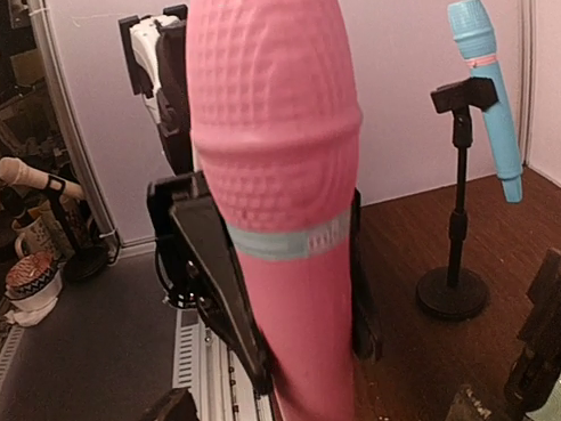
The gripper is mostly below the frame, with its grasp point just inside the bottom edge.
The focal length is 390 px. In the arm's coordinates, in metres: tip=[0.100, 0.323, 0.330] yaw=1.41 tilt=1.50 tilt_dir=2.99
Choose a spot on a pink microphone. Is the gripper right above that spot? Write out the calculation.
Pink microphone: at (277, 116)
Going straight down, the gripper lands: below the picture
Gap right in the picture: about 0.000 m
Gap up in the picture: about 0.024 m
Picture right, in the arm's axes = (cos(yaw), sin(yaw)) = (cos(1.41), sin(1.41)) = (0.160, 0.987)
Picture up, in the arm's axes = (-sin(yaw), cos(yaw)) = (-0.987, 0.160)
Move = gap right * picture right + gap up * picture up = 0.000 * (0.160, 0.987) + 0.024 * (-0.987, 0.160) = (-0.024, 0.004) m
Target = tip + move = (0.100, 0.323) + (-0.024, 0.004) = (0.076, 0.327) m
Length of the move = sqrt((-0.024)^2 + 0.004^2) = 0.024 m
Lined up (within 0.02 m)? 0.024 >= 0.02, so no
